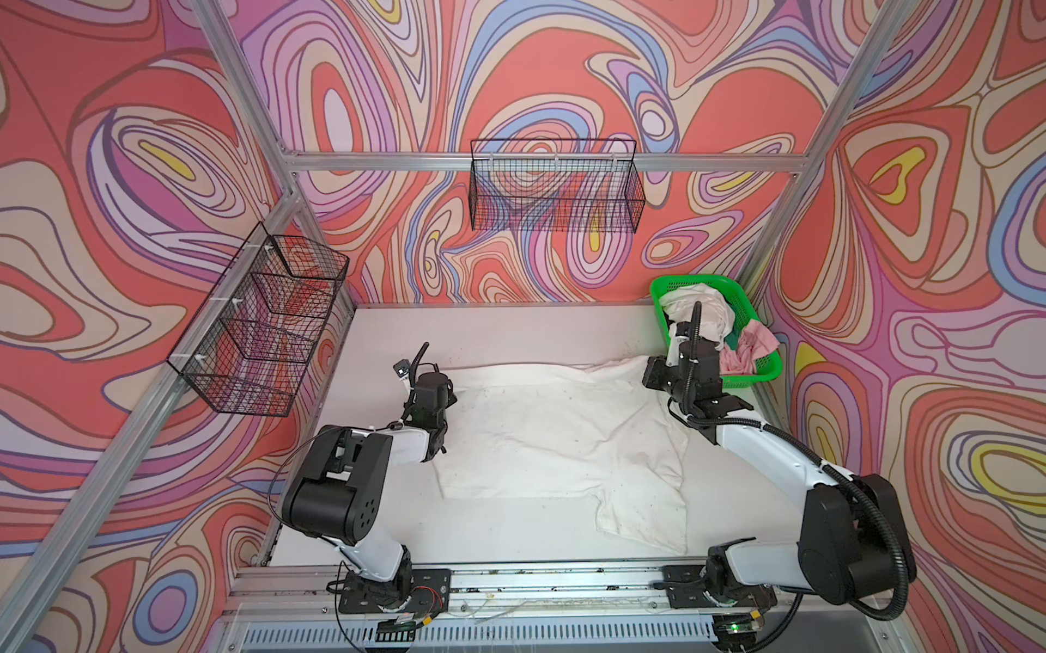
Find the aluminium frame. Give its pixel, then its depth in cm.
(800, 165), 93.7 cm
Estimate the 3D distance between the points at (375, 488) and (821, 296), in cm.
99.7
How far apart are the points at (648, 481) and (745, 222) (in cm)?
73.9
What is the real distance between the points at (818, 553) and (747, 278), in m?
0.915
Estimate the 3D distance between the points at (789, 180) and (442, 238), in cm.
89.3
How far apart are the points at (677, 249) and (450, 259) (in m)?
0.658
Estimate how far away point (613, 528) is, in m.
0.818
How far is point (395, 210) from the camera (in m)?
1.039
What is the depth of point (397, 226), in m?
1.073
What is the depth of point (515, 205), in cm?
104.3
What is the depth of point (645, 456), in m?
0.921
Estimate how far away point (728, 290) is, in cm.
117.7
